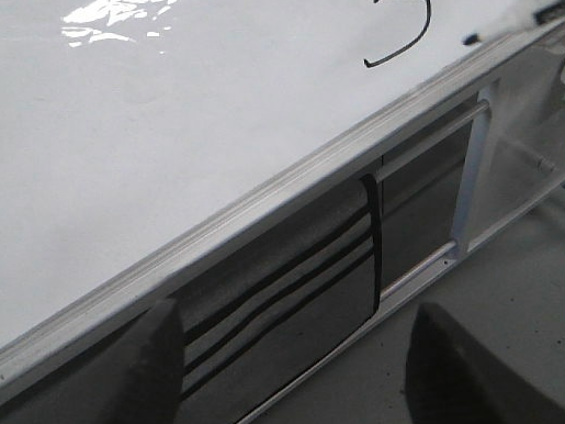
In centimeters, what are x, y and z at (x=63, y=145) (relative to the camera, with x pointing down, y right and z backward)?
(-3.5, -11.4, -28.5)

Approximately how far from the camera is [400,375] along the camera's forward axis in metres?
1.088

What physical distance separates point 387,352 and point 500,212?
47.6 centimetres

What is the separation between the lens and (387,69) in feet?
1.147

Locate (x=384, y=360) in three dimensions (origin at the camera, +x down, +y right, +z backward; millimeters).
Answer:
(299, 206, -1107)

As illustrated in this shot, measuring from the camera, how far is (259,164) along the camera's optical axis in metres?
0.332

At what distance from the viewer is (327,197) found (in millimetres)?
448

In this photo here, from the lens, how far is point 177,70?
299 millimetres

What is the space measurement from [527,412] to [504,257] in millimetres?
1229

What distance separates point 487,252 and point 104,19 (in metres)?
1.113

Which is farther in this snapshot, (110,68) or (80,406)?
(110,68)

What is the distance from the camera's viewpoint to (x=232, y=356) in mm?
512

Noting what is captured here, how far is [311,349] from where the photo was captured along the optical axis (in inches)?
25.03

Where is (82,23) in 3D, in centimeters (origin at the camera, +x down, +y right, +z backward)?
(-9.6, -10.1, -27.5)

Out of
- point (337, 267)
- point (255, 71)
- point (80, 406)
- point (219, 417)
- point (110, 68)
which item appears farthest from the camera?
point (219, 417)

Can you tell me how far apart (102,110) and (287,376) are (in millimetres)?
450

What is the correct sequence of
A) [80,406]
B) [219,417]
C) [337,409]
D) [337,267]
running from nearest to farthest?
1. [80,406]
2. [337,267]
3. [219,417]
4. [337,409]

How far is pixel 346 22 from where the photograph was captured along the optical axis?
1.082ft

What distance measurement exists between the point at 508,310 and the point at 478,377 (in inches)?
45.89

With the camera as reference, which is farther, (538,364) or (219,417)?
(538,364)

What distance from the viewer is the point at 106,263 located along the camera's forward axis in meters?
0.311

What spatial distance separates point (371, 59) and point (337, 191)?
5.33 inches

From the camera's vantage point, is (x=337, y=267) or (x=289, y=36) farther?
(x=337, y=267)
